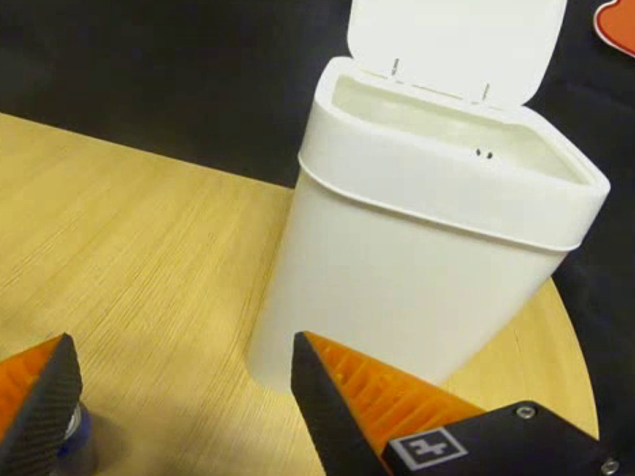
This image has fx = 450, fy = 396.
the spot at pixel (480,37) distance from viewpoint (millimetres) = 343
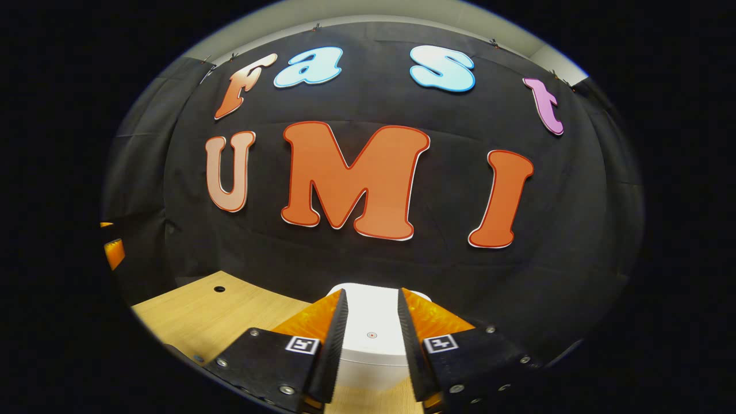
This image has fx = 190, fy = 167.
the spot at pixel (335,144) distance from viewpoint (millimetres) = 404
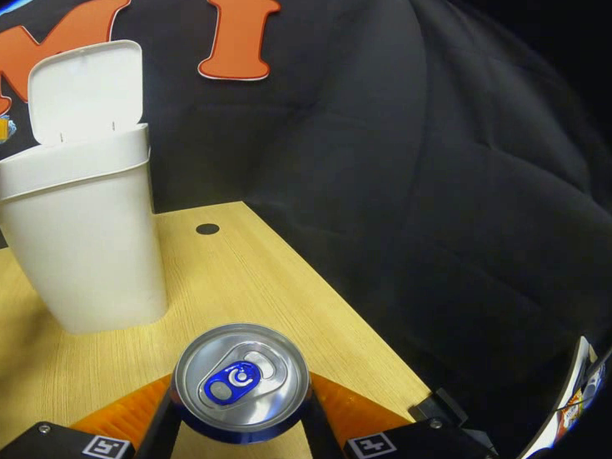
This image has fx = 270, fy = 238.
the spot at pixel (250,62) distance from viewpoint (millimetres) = 456
